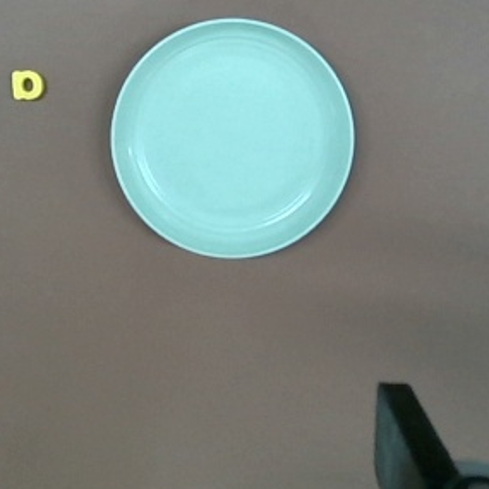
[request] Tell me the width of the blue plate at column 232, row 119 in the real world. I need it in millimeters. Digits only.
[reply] 197
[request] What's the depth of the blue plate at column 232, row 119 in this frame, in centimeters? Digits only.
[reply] 56.0
